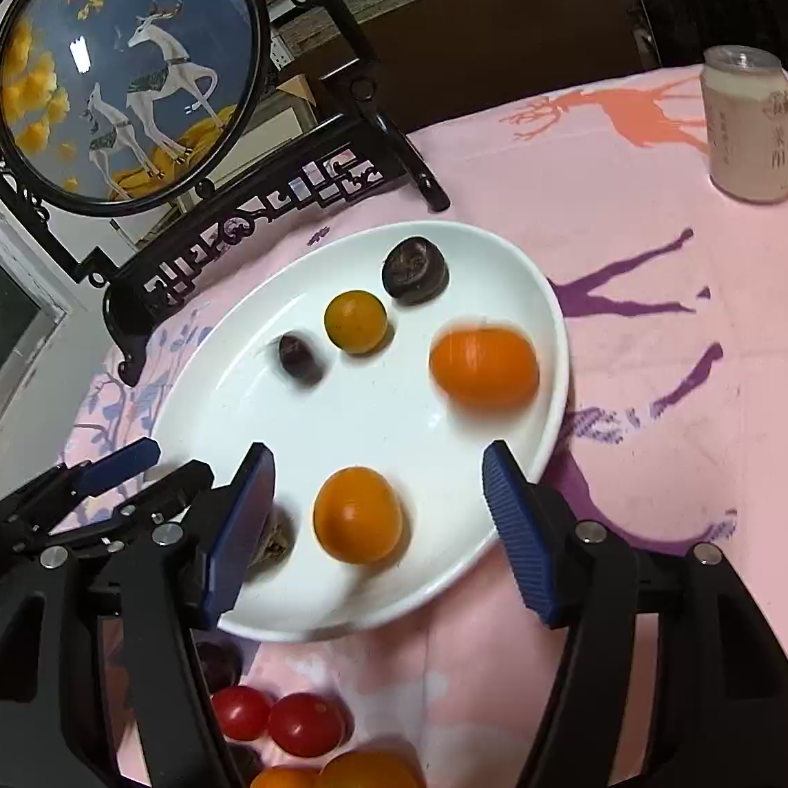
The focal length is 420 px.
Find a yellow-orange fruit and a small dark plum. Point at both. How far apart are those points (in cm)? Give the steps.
Yellow-orange fruit: at (356, 320), depth: about 23.2 cm
Small dark plum: at (299, 358), depth: about 25.3 cm
Difference across the image: about 4.2 cm
Depth difference = 25.3 - 23.2 = 2.1 cm
Straight-line distance = sqrt(difference across the image^2 + depth difference^2) = sqrt(4.2^2 + 2.1^2) = 4.7 cm
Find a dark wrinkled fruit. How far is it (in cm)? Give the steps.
Location: (414, 272)
Edge pixels: (386, 291), (442, 253)
Apparent span = sqrt((442 - 386)^2 + (291 - 253)^2) = 68 px
Actual span: about 4.0 cm
Distance from the camera = focal length * actual span / apparent span = 420 * 4.0 / 68 = 24.7 cm
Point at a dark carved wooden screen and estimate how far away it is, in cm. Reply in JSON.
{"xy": [133, 71], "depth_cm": 27.5}
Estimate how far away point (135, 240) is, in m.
1.23
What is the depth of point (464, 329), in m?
0.17
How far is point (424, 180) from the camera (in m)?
0.33
